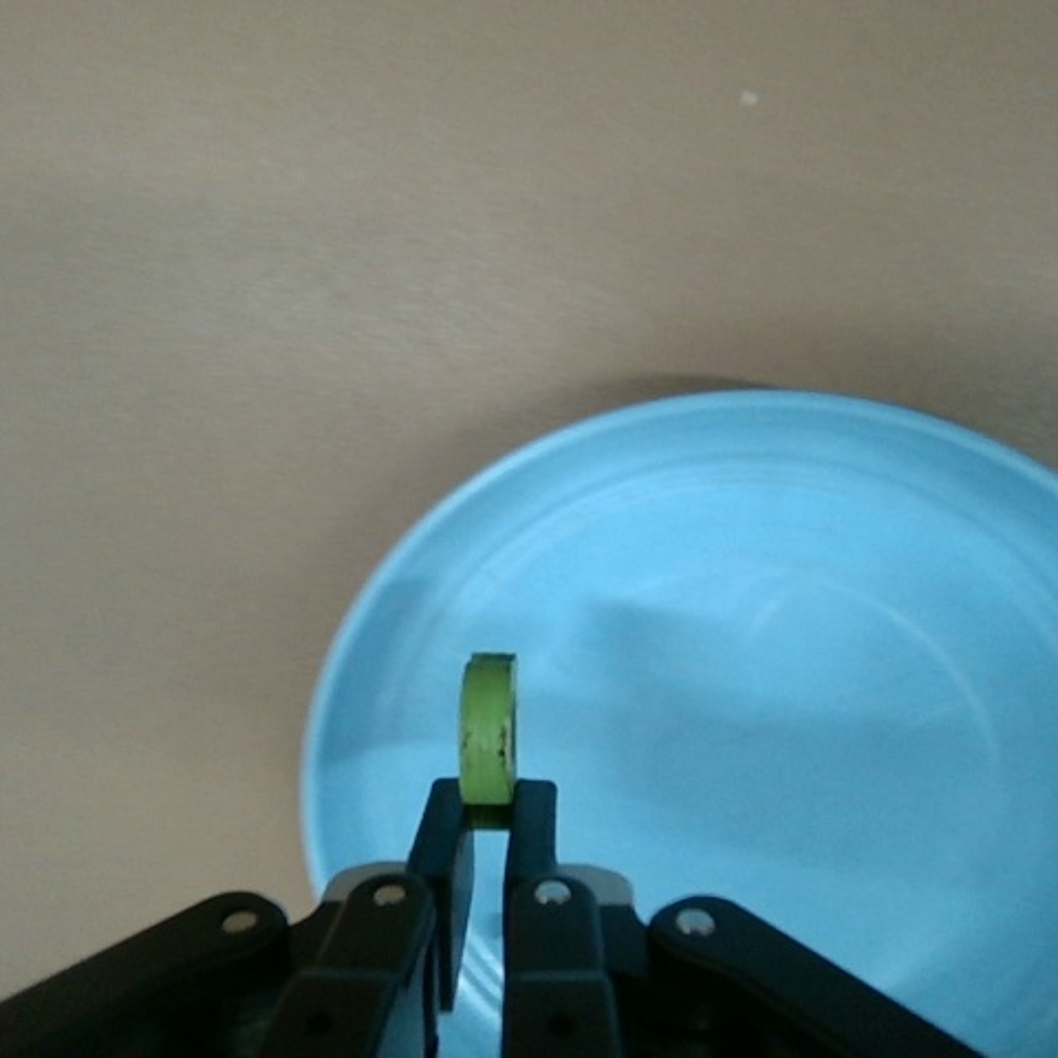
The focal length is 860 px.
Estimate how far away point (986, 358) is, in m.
0.178
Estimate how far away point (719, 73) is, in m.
0.176
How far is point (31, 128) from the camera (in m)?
0.205
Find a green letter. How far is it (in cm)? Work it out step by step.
Position in the image: (490, 730)
Edges: (488, 653), (488, 818)
Size in pixels = 818 - 653 = 165 px
Physical size ≈ 2.9 cm
Distance = focal length · physical size / size in pixels = 860 · 2.9 / 165 = 15.1 cm
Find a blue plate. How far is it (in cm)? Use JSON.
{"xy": [893, 662], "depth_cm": 19.0}
